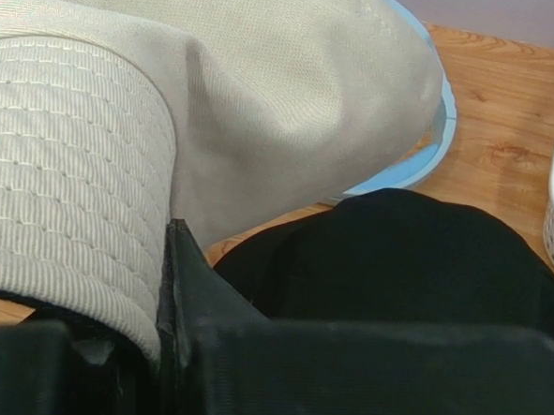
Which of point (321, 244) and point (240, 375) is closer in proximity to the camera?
point (240, 375)

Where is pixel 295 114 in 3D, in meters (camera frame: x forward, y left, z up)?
(0.164, -0.004, 0.025)

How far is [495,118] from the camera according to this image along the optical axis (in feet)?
2.150

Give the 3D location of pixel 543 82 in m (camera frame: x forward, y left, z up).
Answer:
(0.680, -0.271, 0.131)

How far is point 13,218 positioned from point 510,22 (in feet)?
2.280

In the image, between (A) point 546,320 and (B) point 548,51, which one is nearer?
(A) point 546,320

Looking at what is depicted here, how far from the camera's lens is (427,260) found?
0.305m

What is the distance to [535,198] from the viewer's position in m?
0.614

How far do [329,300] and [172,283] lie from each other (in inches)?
7.89

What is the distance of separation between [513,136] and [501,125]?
0.016 m

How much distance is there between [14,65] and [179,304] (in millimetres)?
55

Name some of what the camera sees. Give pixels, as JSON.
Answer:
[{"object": "light blue ring", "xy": [429, 142]}, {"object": "beige hat", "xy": [201, 68]}]

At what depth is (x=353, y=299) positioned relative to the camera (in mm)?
297

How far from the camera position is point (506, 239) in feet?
1.043

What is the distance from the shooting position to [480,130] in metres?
0.647

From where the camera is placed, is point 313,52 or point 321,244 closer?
point 313,52

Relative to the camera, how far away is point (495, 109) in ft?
2.168

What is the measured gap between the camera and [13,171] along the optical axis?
8.9 cm
